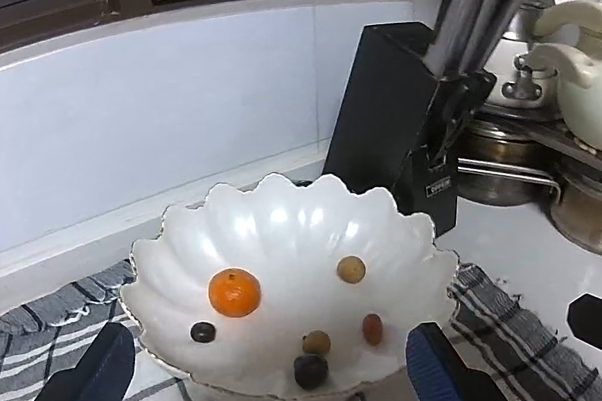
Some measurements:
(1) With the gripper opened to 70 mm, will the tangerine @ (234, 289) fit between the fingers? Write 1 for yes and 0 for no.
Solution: 1
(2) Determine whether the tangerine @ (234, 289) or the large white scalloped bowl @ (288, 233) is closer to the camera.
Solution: the tangerine
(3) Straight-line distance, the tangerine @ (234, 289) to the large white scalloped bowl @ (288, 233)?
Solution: about 11.6 cm
